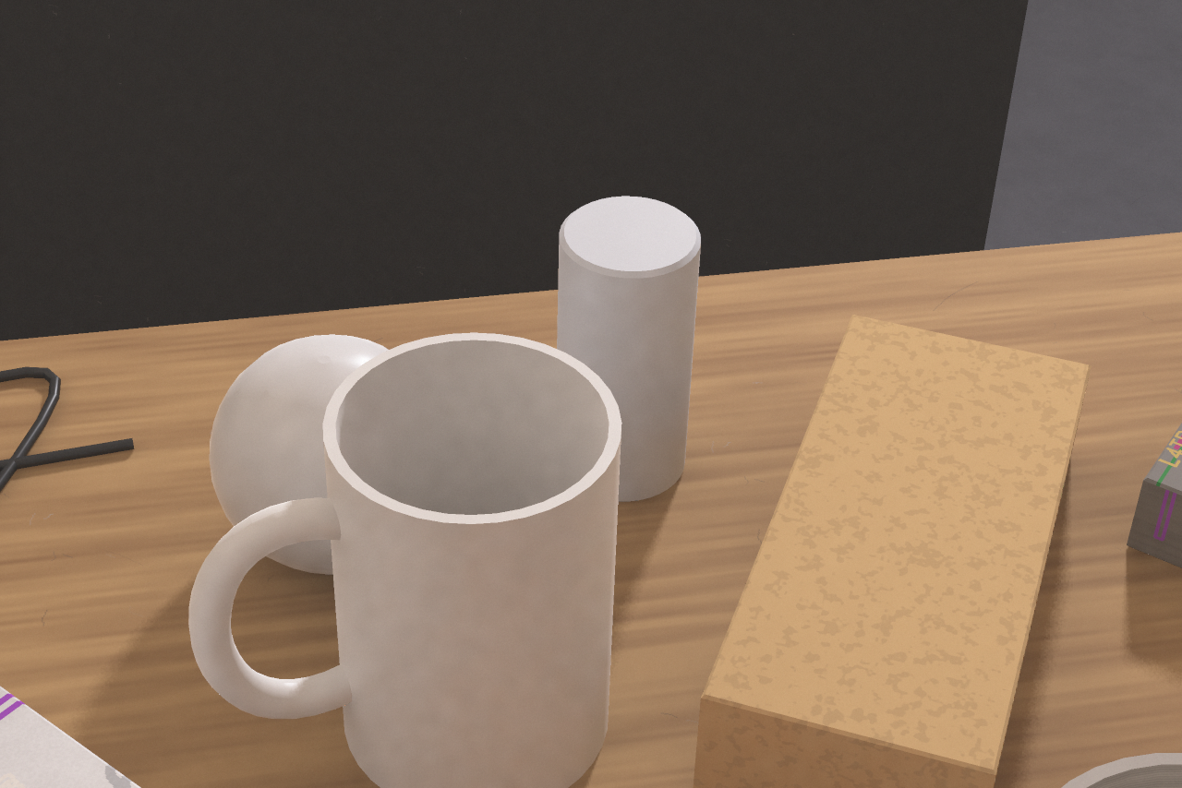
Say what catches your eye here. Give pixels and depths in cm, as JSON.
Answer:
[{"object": "cylinder", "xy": [634, 325], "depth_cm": 57.0}, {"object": "box", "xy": [897, 571], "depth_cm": 54.1}]

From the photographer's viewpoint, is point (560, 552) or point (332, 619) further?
point (332, 619)

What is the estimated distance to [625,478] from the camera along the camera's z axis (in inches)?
23.82

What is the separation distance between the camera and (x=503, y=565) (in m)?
0.465

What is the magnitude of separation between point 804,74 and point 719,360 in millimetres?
438

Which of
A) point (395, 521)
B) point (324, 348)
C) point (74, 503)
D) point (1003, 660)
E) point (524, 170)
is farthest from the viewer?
point (524, 170)

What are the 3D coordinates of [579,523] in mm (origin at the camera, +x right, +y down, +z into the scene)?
(-3, 30, 471)

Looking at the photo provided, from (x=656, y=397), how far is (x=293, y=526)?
0.478 feet

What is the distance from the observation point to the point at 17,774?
437 millimetres

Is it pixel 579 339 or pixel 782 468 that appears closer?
pixel 579 339

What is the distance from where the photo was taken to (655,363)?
1.903 feet

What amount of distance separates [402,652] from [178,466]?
0.524 ft

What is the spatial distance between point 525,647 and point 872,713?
8.7 centimetres

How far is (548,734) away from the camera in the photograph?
508 millimetres

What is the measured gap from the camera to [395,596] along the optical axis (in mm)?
476

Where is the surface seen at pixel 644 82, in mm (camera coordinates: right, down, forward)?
(27, -160, 1056)

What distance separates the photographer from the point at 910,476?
1.871 feet

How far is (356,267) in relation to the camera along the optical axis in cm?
109.3
